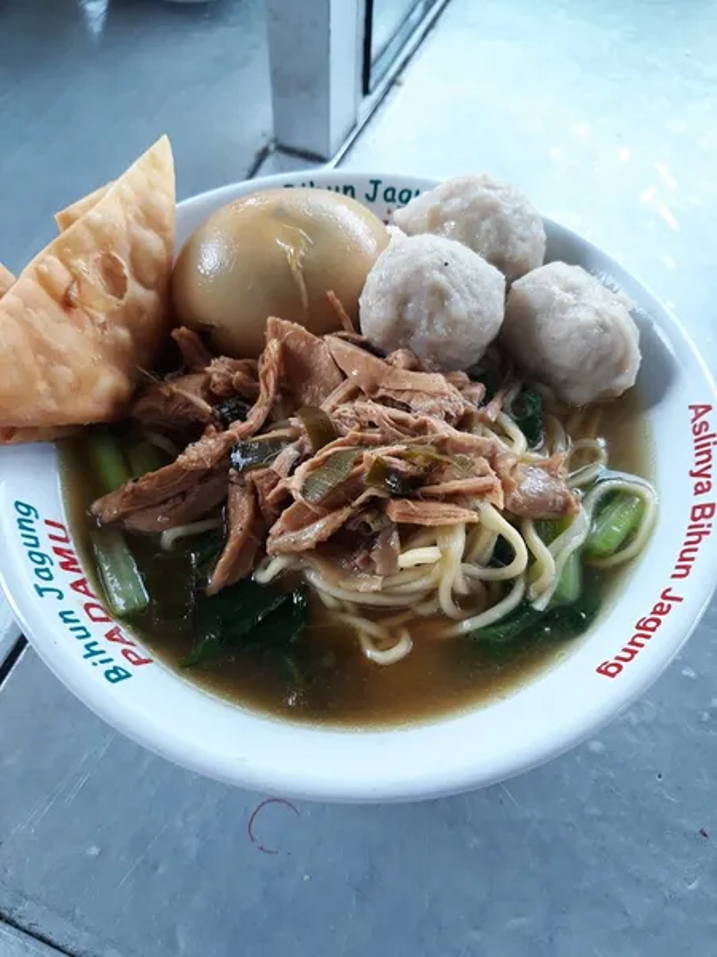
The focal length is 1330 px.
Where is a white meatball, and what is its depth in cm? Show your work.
Location: (480, 220)
Opposite edges: (411, 200), (544, 243)
Apparent size = sqrt((544 - 411)^2 + (243 - 200)^2) = 140 px
Real size ≈ 3.8 cm
Depth = focal length * real size / apparent size = 1330 * 3.8 / 140 = 36.1 cm
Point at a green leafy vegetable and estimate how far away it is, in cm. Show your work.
Location: (537, 626)
Opposite edges: (478, 643), (598, 606)
Apparent size = sqrt((598 - 478)^2 + (643 - 606)^2) = 126 px
Real size ≈ 3.1 cm
Depth = focal length * real size / apparent size = 1330 * 3.1 / 126 = 32.7 cm
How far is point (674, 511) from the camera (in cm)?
34.0
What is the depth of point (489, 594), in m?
0.339
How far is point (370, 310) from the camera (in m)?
0.345
